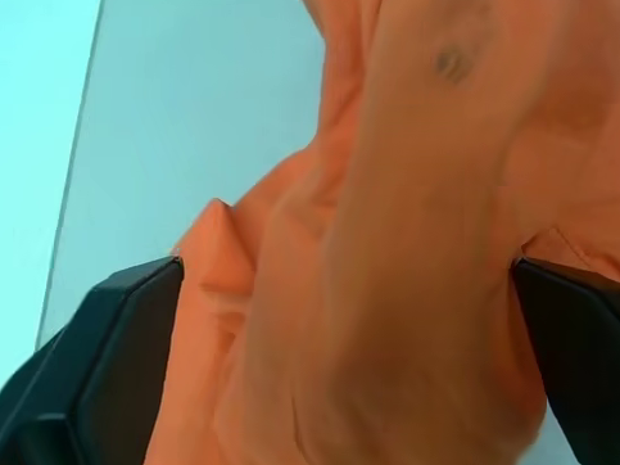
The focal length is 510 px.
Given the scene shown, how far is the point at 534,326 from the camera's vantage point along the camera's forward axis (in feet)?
0.307

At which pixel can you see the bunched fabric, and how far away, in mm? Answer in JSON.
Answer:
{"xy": [403, 262], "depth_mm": 91}

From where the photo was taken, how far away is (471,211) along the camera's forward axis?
93 mm

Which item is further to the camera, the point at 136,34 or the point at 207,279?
the point at 136,34

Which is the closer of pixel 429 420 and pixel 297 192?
pixel 429 420

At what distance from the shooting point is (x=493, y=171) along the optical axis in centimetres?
9.4

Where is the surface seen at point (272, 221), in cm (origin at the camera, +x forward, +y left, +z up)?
(14.2, 1.1, 0.3)

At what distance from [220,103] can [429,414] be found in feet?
0.626

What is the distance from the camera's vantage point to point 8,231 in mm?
255

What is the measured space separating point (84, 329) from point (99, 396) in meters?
0.011

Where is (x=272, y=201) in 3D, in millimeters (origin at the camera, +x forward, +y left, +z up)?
(181, 14, 11)

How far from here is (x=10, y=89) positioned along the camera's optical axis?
0.298m

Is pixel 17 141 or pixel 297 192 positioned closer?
pixel 297 192

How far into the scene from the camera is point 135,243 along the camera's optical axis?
9.08 inches

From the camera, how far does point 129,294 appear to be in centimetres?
7.8

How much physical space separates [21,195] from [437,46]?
245 millimetres

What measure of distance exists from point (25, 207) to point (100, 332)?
225 mm

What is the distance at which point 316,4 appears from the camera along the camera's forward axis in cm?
13.0
